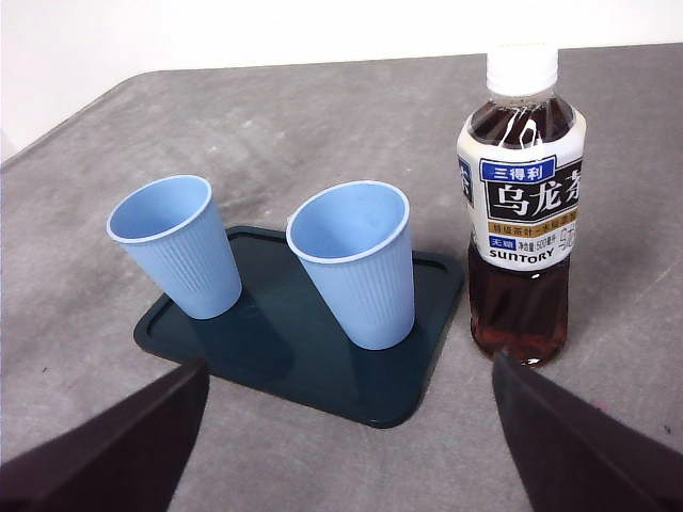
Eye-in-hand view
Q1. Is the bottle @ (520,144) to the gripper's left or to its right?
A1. The answer is right.

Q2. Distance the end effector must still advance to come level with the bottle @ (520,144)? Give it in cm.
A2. About 11.8 cm along the axis.

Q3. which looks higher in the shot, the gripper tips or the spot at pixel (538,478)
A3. The gripper tips are higher in the shot.

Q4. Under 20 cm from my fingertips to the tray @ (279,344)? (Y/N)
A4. N

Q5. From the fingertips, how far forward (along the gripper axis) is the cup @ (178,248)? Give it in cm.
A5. Around 23.5 cm forward.

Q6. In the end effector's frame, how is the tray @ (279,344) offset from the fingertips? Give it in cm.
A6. The TCP reaches the tray @ (279,344) after a tool-frame translation of 5.8 cm to the left, 13.6 cm down and 23.2 cm forward.

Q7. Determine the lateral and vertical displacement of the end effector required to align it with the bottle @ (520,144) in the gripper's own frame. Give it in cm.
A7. Go 7.7 cm to the right and 4.0 cm up.

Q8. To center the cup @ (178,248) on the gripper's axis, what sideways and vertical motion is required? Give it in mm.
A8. Aligning the claw with the cup @ (178,248) in the tool frame takes 129 mm to the left and 54 mm down.

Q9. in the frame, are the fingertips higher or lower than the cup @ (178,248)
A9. In the frame, the fingertips appear lower than the cup @ (178,248).

